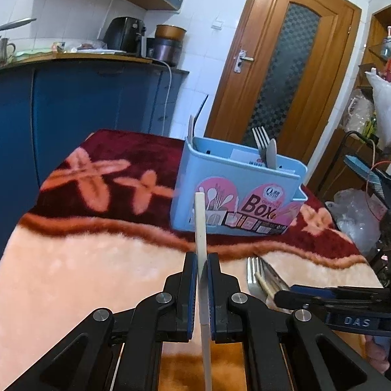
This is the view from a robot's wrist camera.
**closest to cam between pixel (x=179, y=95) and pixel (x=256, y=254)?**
pixel (x=256, y=254)

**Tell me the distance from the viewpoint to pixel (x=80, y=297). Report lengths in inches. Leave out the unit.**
5.8

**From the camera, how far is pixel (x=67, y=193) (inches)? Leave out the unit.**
9.9

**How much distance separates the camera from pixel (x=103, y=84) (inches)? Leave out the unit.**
26.6

